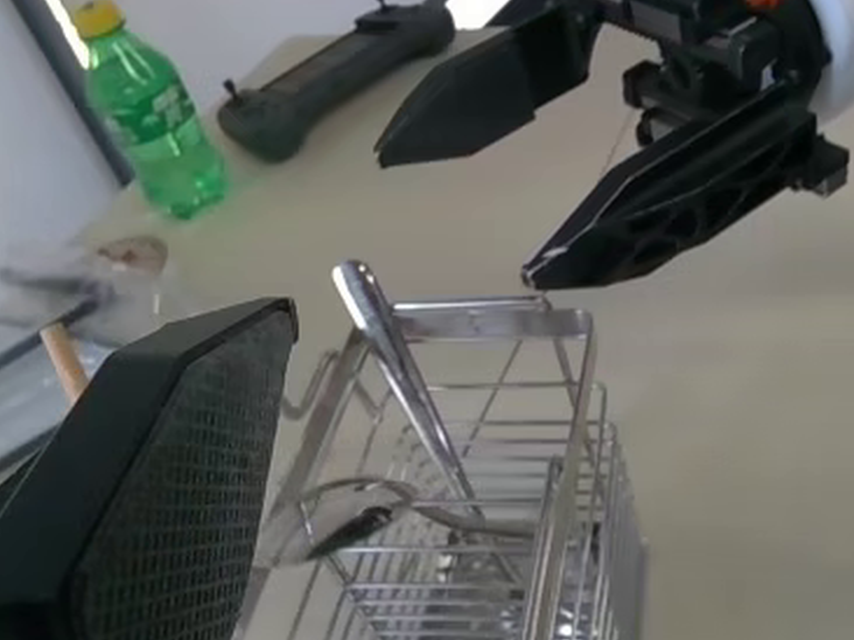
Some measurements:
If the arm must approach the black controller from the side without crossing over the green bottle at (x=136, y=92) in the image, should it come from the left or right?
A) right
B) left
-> A) right
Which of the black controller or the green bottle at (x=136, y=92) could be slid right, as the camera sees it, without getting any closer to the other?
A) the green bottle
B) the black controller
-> B) the black controller
